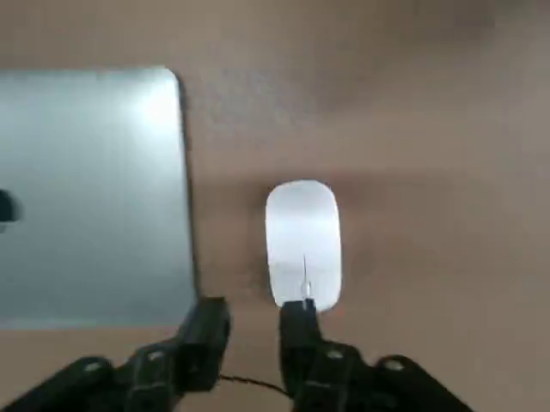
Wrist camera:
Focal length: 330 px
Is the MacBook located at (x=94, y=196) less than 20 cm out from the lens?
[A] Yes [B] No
B
